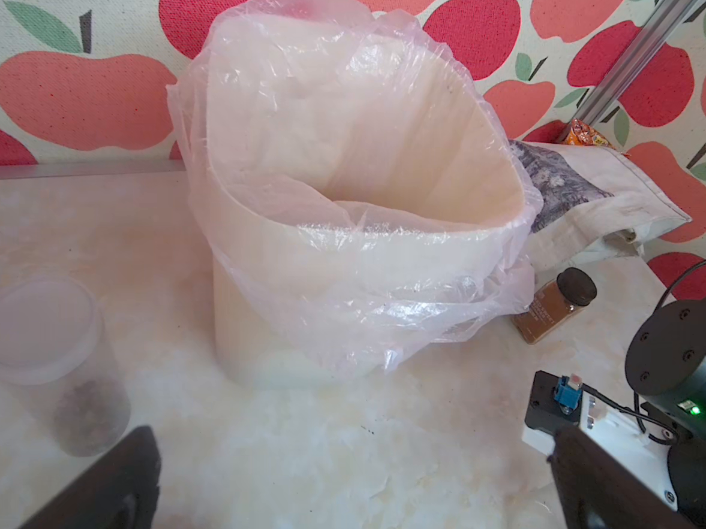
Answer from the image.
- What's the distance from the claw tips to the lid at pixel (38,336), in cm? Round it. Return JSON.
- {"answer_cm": 21}
